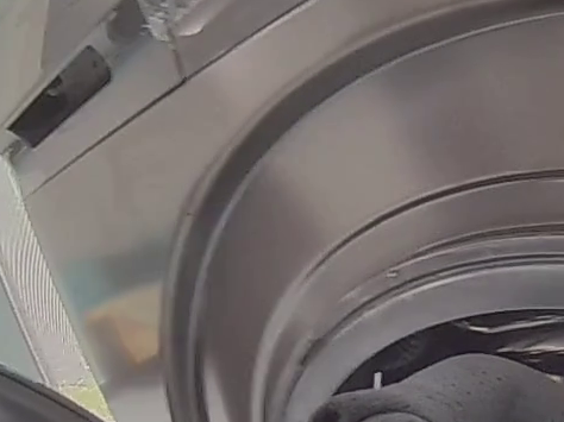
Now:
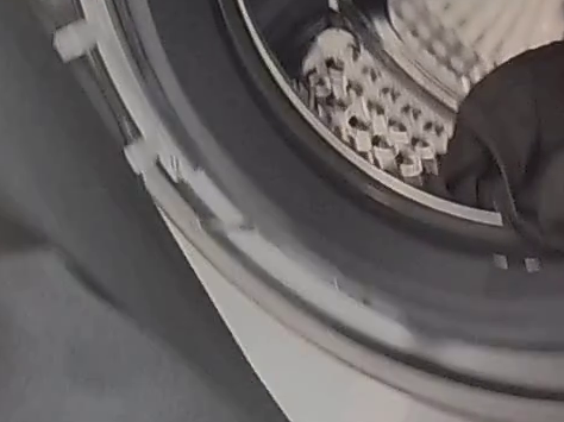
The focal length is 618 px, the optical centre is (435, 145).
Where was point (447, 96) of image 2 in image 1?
out of view
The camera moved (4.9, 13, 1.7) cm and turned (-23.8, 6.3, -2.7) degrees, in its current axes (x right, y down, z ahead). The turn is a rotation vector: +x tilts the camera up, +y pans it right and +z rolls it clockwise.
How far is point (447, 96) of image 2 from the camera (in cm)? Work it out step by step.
In image 1: out of view, so can't triangulate
Estimated depth ≈ 59.5 cm
